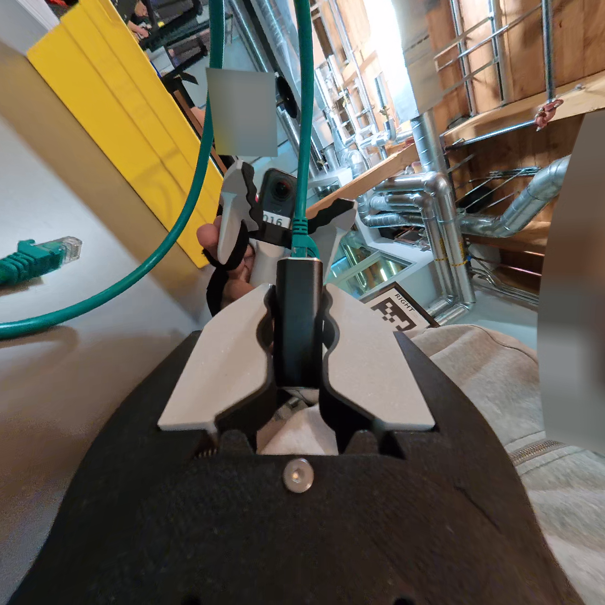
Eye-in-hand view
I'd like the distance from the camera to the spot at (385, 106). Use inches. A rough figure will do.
It's about 103in away.
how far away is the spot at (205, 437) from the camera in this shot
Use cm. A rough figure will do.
Close to 6cm.
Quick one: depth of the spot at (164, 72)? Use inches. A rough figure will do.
Somewhere near 148in.
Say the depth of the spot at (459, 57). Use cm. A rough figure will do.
Roughly 243cm.
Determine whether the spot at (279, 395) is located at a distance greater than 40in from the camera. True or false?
false
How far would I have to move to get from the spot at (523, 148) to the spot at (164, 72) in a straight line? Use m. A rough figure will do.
It's about 4.78m.
